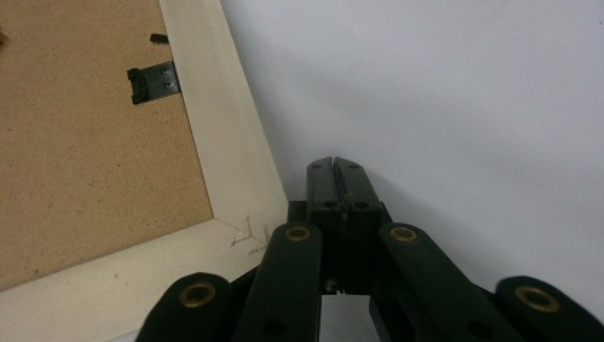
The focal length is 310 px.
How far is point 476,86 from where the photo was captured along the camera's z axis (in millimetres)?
129

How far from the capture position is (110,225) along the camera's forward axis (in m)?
0.120

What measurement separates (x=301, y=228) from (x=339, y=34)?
0.099 metres

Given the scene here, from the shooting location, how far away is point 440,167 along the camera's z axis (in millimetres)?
118

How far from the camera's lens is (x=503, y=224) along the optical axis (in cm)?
11.1

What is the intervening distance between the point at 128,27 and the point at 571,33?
0.666ft

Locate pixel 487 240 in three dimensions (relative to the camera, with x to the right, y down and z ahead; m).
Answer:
(0.066, 0.025, 0.110)

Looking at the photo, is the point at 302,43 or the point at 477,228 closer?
the point at 477,228

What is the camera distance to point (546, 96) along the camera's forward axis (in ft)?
0.419

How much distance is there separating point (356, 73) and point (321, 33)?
0.026 meters

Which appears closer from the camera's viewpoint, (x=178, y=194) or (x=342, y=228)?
(x=342, y=228)

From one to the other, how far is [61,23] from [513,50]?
0.207 meters

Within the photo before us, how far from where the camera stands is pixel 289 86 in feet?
0.430

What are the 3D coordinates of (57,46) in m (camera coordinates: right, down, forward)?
(-0.113, -0.057, 0.142)

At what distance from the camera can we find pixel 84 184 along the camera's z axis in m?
0.125

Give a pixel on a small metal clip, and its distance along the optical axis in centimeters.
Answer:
(153, 81), 14.0 centimeters

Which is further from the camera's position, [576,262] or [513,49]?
[513,49]

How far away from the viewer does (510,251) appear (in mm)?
109
